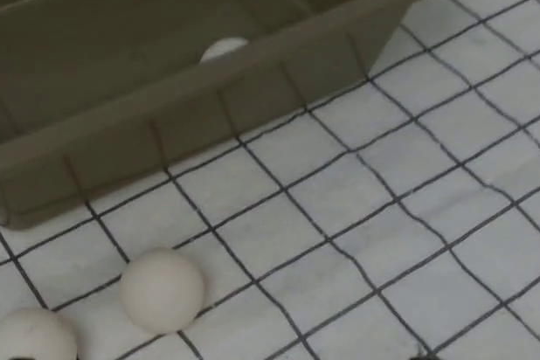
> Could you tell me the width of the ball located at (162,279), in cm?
It measures about 4.0 cm.
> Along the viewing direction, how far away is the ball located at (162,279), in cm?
Estimated at 36.3 cm.
